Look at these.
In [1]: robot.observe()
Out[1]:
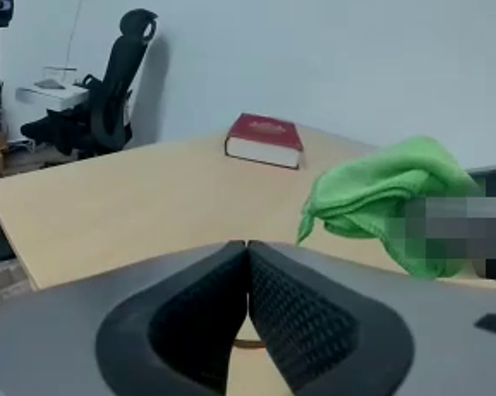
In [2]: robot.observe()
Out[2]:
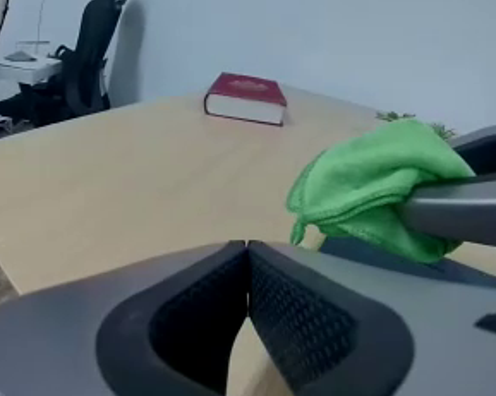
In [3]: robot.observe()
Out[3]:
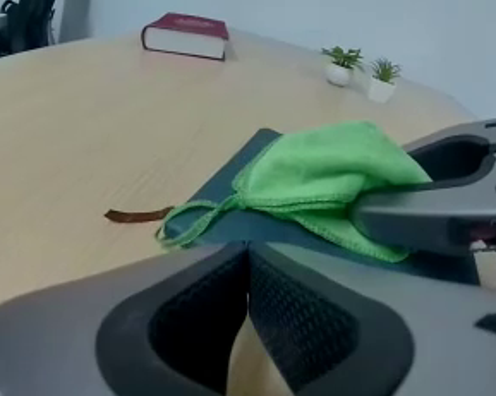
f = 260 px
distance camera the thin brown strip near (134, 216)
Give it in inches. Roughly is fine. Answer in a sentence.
Relative to the camera, the thin brown strip near (134, 216) sits at a depth of 7 in.
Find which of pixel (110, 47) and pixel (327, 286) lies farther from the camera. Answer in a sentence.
Seen from the camera, of pixel (110, 47) and pixel (327, 286) the further one is pixel (110, 47).
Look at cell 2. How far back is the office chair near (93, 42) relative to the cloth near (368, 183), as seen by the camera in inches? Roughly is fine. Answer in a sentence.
From the camera, the office chair near (93, 42) is more distant than the cloth near (368, 183) by 35 in.
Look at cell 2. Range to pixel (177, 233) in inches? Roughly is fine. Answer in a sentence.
Pixel (177, 233) sits 10 in from the camera.
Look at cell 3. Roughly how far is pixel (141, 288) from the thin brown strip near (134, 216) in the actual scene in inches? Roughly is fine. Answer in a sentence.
In the real scene, pixel (141, 288) and the thin brown strip near (134, 216) are separated by 4 in, point to point.
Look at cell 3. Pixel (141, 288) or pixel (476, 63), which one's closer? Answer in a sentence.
Between pixel (476, 63) and pixel (141, 288), the one more in the foreground is pixel (141, 288).
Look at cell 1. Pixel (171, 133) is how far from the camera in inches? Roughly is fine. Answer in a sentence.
The camera sees pixel (171, 133) at a depth of 61 in.
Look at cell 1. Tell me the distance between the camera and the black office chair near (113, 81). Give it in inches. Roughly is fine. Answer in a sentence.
The black office chair near (113, 81) appears at a camera distance of 46 in.
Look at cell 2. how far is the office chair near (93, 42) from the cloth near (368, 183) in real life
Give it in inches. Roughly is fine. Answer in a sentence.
The actual distance between the cloth near (368, 183) and the office chair near (93, 42) is close to 57 in.
